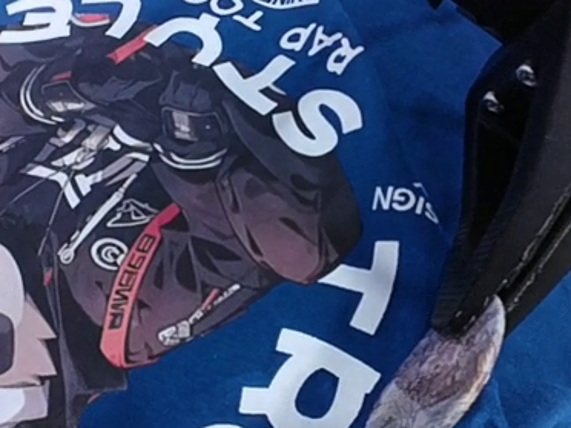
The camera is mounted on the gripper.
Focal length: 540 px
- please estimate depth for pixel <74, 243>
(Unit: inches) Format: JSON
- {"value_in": 6.2}
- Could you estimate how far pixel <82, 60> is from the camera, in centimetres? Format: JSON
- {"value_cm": 19.2}
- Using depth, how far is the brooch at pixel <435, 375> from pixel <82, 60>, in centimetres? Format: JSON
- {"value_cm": 16.6}
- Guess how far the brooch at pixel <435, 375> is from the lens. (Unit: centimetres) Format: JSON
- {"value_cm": 10.9}
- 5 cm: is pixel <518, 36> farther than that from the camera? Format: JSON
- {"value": true}
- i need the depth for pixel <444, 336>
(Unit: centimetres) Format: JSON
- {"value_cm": 11.1}
